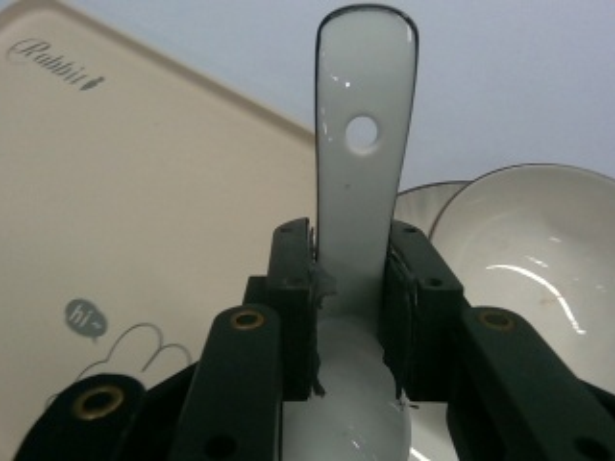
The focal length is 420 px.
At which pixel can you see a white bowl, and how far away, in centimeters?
[564, 260], 20.2 centimeters

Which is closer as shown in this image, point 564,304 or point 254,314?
point 254,314

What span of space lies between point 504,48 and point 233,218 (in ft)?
0.791

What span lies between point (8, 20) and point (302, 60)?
269 millimetres

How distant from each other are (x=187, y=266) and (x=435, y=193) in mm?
155

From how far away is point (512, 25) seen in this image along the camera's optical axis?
0.324 meters

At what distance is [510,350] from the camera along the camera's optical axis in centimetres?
6.3

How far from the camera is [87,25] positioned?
354 millimetres

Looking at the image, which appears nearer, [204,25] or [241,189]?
[241,189]

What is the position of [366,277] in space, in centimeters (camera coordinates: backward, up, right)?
(-9.0, -1.0, 1.3)

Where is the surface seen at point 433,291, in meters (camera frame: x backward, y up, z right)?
(-0.074, -0.011, 0.022)

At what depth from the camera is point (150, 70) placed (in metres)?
0.329

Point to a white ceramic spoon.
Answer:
(360,145)

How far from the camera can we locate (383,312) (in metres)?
0.090

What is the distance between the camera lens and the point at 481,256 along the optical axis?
207 millimetres

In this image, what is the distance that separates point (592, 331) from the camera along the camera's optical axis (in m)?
0.194

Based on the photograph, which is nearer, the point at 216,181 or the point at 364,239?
the point at 364,239

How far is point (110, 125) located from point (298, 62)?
0.494ft

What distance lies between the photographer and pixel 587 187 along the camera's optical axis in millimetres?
189
